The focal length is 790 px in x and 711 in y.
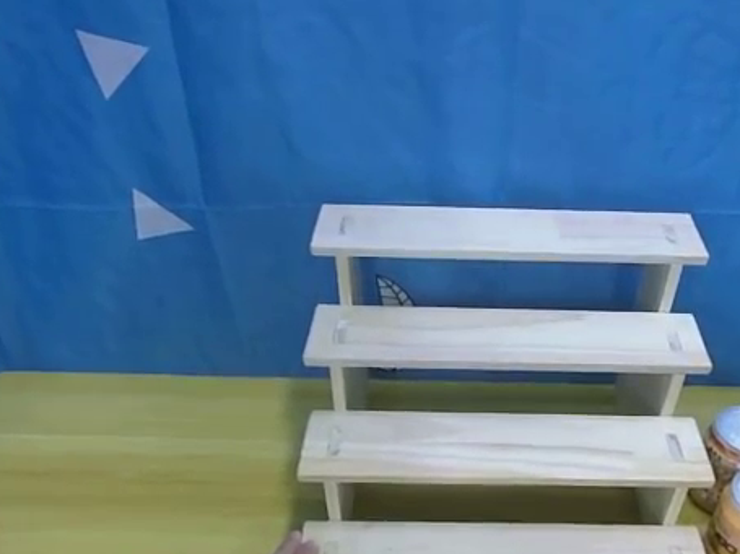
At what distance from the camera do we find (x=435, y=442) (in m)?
0.577

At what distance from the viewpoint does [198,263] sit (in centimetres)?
73.0

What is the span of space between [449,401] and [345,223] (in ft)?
0.789

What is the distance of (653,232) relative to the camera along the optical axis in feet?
1.942

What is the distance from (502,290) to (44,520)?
1.447 feet

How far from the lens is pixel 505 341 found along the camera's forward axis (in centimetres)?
58.4

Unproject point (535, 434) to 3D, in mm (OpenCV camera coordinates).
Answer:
(123, 131, 574)

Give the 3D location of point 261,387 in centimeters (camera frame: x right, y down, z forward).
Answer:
(-10.5, 12.1, 79.2)

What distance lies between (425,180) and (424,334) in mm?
146

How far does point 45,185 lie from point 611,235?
0.461 meters

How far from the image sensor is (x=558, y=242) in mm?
597

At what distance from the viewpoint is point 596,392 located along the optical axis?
0.738 m

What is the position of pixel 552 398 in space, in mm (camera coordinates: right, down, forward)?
(175, 130, 740)

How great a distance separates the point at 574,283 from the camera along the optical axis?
701 millimetres

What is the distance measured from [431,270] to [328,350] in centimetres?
17.7

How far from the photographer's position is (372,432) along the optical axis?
586mm

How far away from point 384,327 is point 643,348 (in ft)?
0.642

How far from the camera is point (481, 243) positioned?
596mm
